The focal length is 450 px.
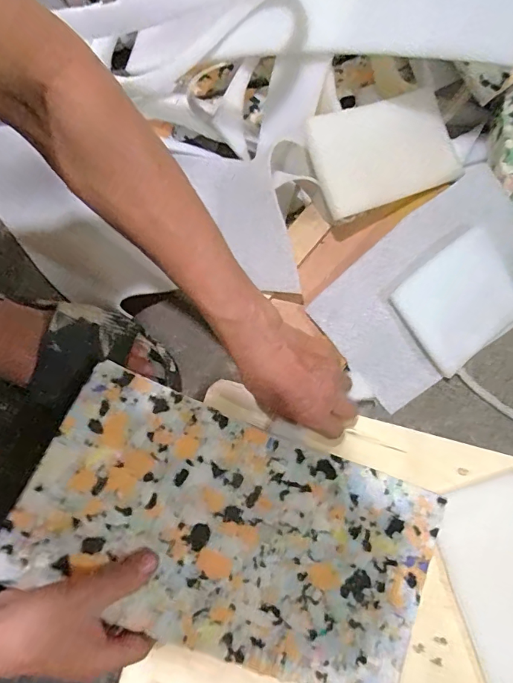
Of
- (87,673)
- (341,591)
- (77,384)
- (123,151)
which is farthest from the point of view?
(77,384)

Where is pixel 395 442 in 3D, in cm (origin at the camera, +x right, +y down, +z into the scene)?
(14.5, 10.5, 46.3)

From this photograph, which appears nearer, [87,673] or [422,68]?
[87,673]

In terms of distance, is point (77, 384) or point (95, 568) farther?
point (77, 384)

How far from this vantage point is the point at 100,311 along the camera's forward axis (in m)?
0.474

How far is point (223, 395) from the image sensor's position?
0.477 m

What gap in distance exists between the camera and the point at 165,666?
0.417 meters

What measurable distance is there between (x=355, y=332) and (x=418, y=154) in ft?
0.734

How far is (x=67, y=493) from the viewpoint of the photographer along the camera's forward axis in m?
0.376

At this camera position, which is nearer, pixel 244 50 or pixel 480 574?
pixel 480 574

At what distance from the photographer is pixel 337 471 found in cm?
41.8

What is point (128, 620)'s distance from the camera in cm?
35.1

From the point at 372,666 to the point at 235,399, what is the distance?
0.873ft

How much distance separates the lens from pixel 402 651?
1.263 feet

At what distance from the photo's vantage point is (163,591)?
0.366 m

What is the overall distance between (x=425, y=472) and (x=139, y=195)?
1.234 ft

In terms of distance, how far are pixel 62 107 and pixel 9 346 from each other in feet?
0.784

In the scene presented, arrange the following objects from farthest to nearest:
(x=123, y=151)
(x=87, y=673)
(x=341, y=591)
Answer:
1. (x=341, y=591)
2. (x=87, y=673)
3. (x=123, y=151)

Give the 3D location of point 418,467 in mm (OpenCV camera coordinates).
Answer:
(168, 130, 457)

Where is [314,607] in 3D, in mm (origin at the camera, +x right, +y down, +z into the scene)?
(50, 231, 385)

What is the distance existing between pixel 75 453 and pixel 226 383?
16.0 cm

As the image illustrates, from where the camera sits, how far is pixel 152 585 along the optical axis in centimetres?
36.5

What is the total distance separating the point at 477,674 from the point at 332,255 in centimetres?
43.3
